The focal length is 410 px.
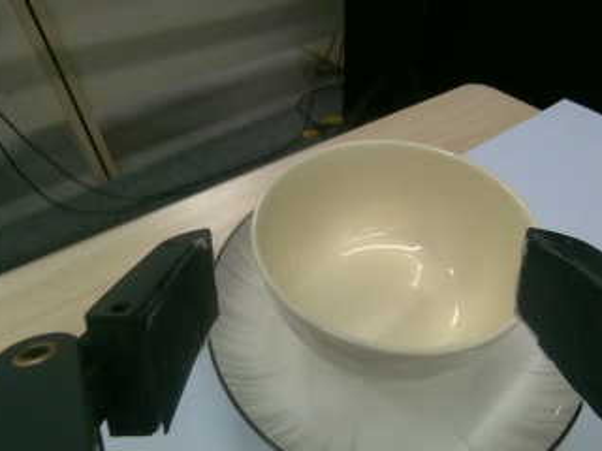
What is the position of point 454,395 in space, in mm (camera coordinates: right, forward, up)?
(71, 183, -78)

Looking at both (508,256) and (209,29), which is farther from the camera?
(209,29)

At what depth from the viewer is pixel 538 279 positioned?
88 millimetres

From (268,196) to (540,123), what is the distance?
291mm

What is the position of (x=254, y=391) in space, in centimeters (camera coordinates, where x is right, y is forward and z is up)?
(-1.9, 17.5, -7.1)

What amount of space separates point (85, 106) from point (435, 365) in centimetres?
128.4

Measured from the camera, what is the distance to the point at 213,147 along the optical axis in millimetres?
1476

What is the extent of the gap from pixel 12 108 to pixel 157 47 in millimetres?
398

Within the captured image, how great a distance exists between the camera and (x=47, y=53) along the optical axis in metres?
1.053

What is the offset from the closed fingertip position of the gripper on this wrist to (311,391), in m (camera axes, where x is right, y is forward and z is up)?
(-0.012, 0.073, -0.068)

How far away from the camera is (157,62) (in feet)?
3.962

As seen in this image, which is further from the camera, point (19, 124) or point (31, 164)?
point (31, 164)

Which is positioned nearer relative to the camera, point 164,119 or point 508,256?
point 508,256

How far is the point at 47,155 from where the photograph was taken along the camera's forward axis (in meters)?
1.206

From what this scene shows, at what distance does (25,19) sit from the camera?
3.247ft

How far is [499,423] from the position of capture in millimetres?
168

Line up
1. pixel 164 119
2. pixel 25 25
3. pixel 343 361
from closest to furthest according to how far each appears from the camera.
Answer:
pixel 343 361, pixel 25 25, pixel 164 119

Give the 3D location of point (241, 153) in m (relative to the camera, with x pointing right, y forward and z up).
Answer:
(-0.206, 1.459, 0.256)

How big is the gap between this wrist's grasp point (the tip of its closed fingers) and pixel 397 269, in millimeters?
128

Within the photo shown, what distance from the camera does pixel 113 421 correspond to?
0.070m

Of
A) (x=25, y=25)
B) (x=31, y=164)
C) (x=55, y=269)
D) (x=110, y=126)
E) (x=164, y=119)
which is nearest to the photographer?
(x=55, y=269)

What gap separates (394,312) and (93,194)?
130.8 centimetres

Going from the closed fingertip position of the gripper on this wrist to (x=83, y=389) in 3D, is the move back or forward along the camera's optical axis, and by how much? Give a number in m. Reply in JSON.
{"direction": "back", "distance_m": 0.057}

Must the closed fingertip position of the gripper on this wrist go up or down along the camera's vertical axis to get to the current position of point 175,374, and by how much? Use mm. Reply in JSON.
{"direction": "down", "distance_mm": 20}

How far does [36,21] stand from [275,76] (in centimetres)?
84.6

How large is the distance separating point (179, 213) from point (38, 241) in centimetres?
109.0

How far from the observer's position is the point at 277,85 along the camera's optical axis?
5.500ft
